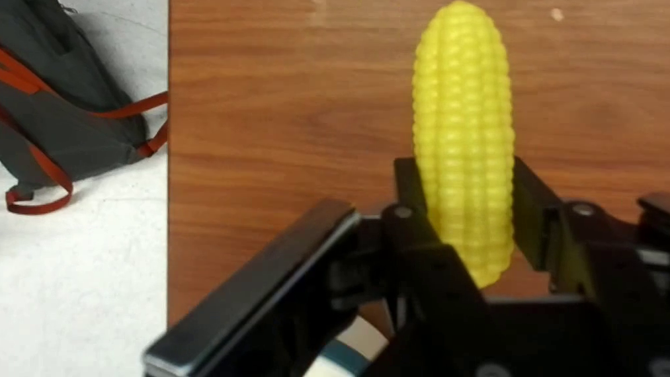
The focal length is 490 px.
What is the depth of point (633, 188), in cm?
23.1
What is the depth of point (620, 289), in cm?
9.2
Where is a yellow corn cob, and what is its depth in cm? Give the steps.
Position in the image: (462, 84)
Opposite edges: (414, 144), (513, 143)
Apparent span = sqrt((513 - 414)**2 + (144 - 143)**2) = 99 px
Real span ~ 3.1 cm
Distance = focal length * real span / apparent span = 490 * 3.1 / 99 = 15.3 cm
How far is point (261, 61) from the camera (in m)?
0.246
